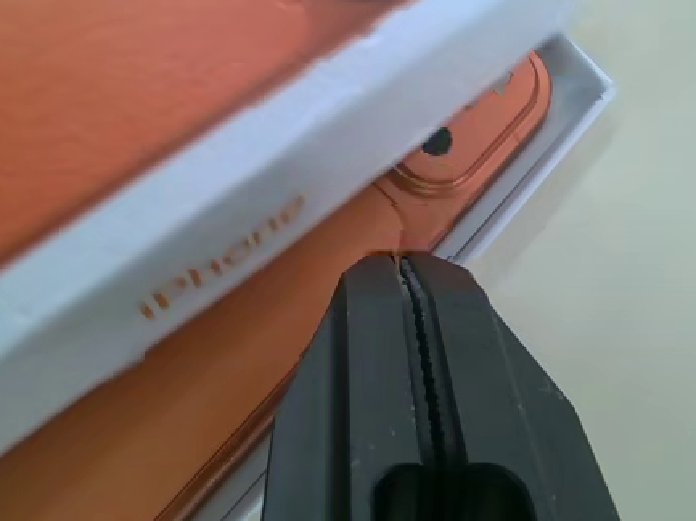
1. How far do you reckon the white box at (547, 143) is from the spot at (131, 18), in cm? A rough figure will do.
9 centimetres.
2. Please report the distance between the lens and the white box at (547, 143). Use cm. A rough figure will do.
14 centimetres.
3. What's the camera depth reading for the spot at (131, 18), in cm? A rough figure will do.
9 centimetres.
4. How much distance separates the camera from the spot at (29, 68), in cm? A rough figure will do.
8 centimetres.
